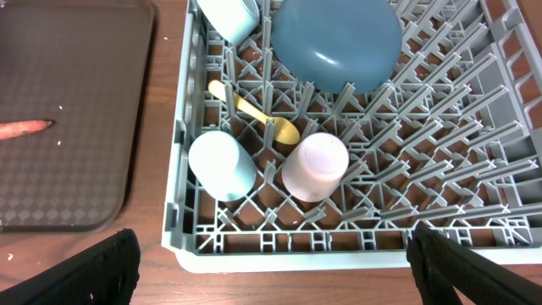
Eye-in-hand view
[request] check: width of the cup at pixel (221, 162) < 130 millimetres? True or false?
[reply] true
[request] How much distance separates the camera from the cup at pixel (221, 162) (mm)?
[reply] 295 millimetres
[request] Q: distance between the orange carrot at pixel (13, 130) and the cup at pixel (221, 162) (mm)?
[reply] 324 millimetres
